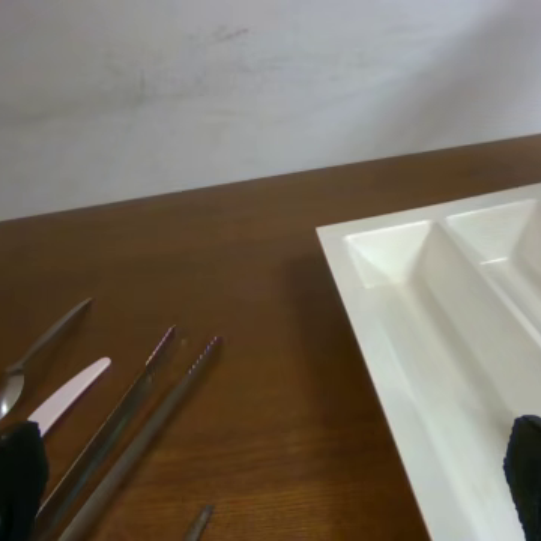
> What's the distance to the metal utensil at pixel [9, 389] from the camera position?
36.6 cm
> What's the distance to the tray at pixel [516, 323] from the camera position?
28.2 cm
> Tell me the sideways offset of the tray at pixel [516, 323] relative to the end effector.
13.7 cm to the right
> Can you confirm the metal utensil at pixel [9, 389] lies to the right of the end effector?
No
